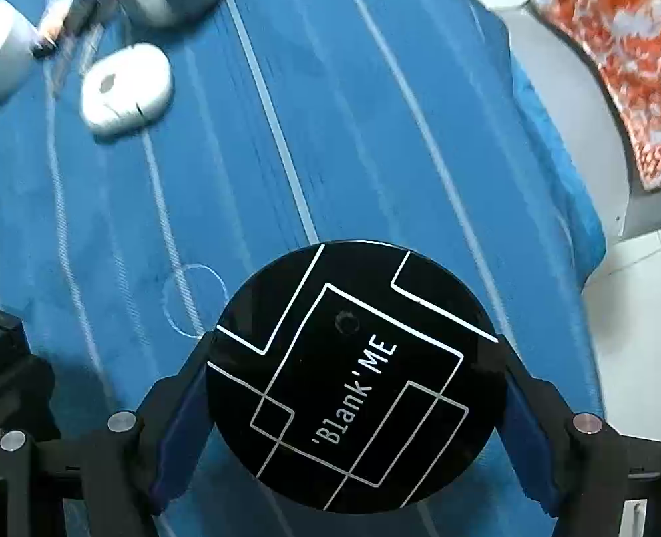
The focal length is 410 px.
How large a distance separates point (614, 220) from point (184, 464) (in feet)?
1.855

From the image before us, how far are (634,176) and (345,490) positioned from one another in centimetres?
56.6

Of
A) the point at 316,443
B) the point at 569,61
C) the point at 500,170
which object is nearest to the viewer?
the point at 316,443

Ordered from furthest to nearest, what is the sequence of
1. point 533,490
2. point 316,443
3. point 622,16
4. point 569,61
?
point 569,61
point 622,16
point 316,443
point 533,490

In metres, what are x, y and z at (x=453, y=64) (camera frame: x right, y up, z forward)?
(0.062, 0.104, 0.184)

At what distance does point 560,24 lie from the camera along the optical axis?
449mm

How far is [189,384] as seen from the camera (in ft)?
0.291

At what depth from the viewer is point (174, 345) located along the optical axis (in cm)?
18.7

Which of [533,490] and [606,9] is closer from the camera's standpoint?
[533,490]

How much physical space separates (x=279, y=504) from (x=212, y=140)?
7.24 inches

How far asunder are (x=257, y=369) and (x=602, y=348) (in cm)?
104.3

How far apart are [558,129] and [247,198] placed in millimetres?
462

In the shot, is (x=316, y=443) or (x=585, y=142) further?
(x=585, y=142)

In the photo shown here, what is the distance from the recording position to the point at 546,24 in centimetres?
46.8

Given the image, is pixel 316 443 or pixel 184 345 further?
pixel 184 345

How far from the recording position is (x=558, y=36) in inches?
18.34

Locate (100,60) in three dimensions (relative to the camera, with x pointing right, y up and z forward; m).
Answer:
(-0.144, 0.123, 0.199)

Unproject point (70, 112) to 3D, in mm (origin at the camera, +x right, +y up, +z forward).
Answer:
(-160, 90, 198)

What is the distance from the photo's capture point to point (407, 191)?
0.182m

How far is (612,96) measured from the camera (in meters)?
0.442

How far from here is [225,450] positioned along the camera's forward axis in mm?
182

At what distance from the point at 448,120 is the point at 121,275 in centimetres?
18.1

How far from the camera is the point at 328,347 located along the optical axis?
9.0 centimetres
